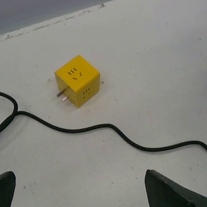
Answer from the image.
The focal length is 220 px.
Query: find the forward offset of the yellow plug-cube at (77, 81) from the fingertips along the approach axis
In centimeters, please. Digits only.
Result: 24.6
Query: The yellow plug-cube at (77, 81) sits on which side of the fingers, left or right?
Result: left
